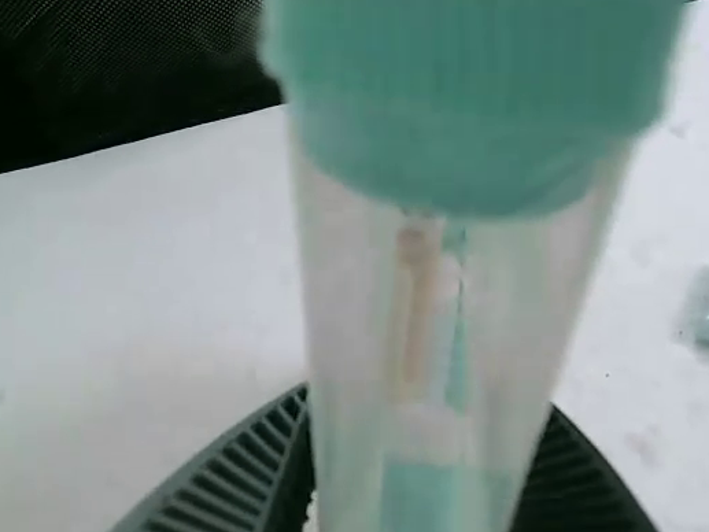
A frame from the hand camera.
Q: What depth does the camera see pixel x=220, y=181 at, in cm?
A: 37.2
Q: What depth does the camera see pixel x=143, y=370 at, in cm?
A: 27.4
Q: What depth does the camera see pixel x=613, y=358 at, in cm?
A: 24.8
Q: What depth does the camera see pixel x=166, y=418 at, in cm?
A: 25.5
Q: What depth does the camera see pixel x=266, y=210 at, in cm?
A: 34.7
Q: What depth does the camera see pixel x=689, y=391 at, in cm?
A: 23.5
